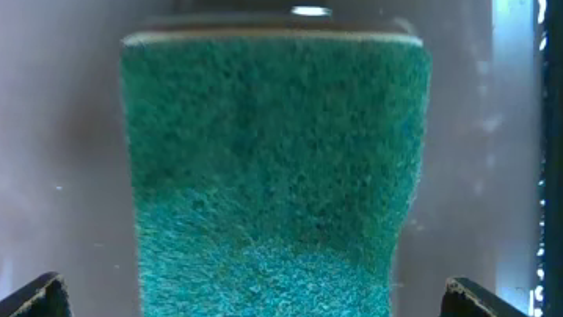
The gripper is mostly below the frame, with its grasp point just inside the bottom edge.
The green sponge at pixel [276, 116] sits 4 inches from the camera.
